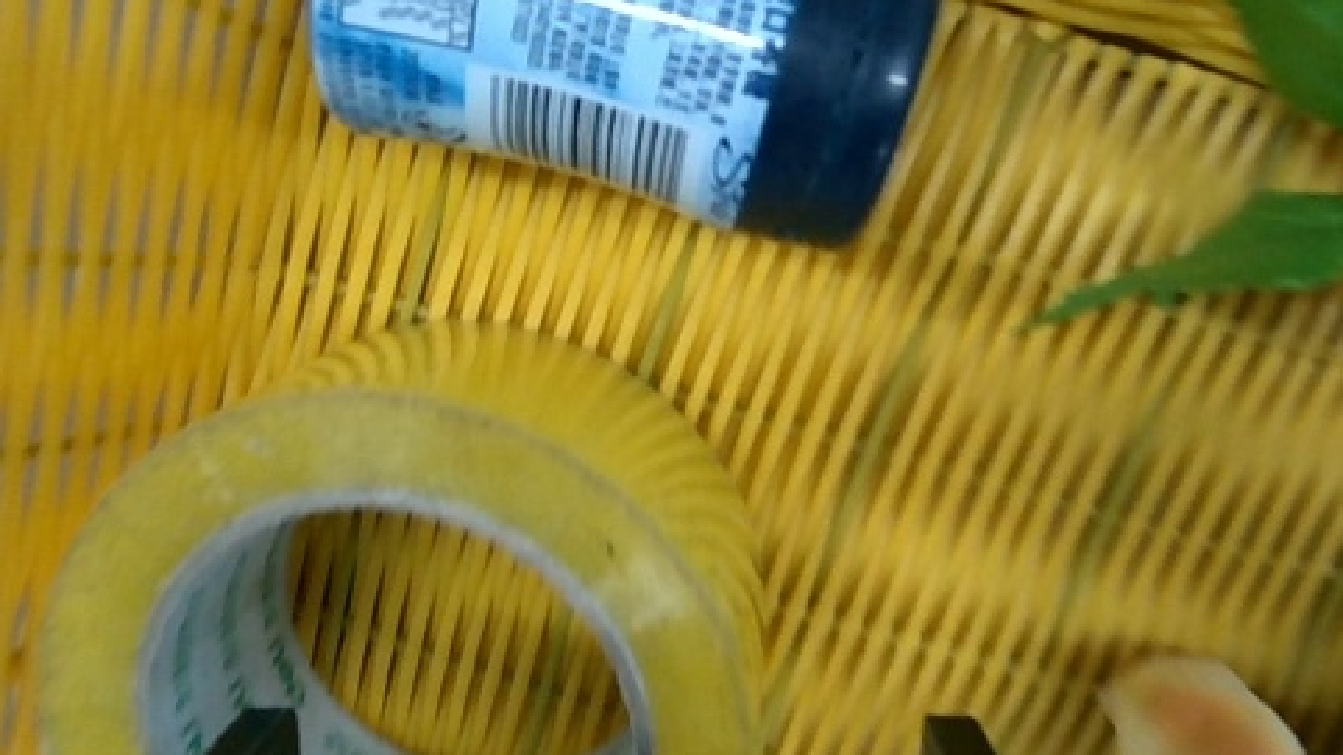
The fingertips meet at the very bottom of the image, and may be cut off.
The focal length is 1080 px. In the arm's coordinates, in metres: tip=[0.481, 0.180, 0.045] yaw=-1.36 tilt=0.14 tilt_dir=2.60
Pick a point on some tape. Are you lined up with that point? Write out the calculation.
Tape: at (703, 608)
Spot straight below the gripper: (621, 742)
Offset right in the picture ~ 0.012 m
Offset up in the picture ~ 0.024 m
Picture right, in the arm's axes = (cos(yaw), sin(yaw)) = (cos(-1.36), sin(-1.36)) = (0.209, -0.978)
Picture up, in the arm's axes = (-sin(yaw), cos(yaw)) = (0.978, 0.209)
Move = offset right * picture right + offset up * picture up = 0.012 * (0.209, -0.978) + 0.024 * (0.978, 0.209) = (0.026, -0.007) m
New position = tip + move = (0.481, 0.180) + (0.026, -0.007) = (0.507, 0.173) m
Length of the move = sqrt(0.026**2 + (-0.007)**2) = 0.027 m
Lined up (within 0.02 m)? 0.027 >= 0.02, so no
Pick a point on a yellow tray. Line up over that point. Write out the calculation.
Yellow tray: at (1049, 207)
Spot straight below the gripper: (621, 742)
Offset right in the picture ~ 0.069 m
Offset up in the picture ~ 0.077 m
Picture right, in the arm's axes = (cos(yaw), sin(yaw)) = (cos(-1.36), sin(-1.36)) = (0.209, -0.978)
Picture up, in the arm's axes = (-sin(yaw), cos(yaw)) = (0.978, 0.209)
Move = offset right * picture right + offset up * picture up = 0.069 * (0.209, -0.978) + 0.077 * (0.978, 0.209) = (0.090, -0.051) m
New position = tip + move = (0.481, 0.180) + (0.090, -0.051) = (0.571, 0.129) m
Length of the move = sqrt(0.090**2 + (-0.051)**2) = 0.103 m
Lined up already (within 0.02 m)? 0.103 >= 0.02, so no
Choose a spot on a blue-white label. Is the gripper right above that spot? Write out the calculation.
Blue-white label: at (628, 15)
Spot straight below the gripper: (621, 742)
Offset right in the picture ~ 0.004 m
Offset up in the picture ~ 0.105 m
Picture right, in the arm's axes = (cos(yaw), sin(yaw)) = (cos(-1.36), sin(-1.36)) = (0.209, -0.978)
Picture up, in the arm's axes = (-sin(yaw), cos(yaw)) = (0.978, 0.209)
Move = offset right * picture right + offset up * picture up = 0.004 * (0.209, -0.978) + 0.105 * (0.978, 0.209) = (0.104, 0.018) m
New position = tip + move = (0.481, 0.180) + (0.104, 0.018) = (0.585, 0.198) m
Length of the move = sqrt(0.104**2 + 0.018**2) = 0.106 m
Lined up (within 0.02 m)? 0.106 >= 0.02, so no
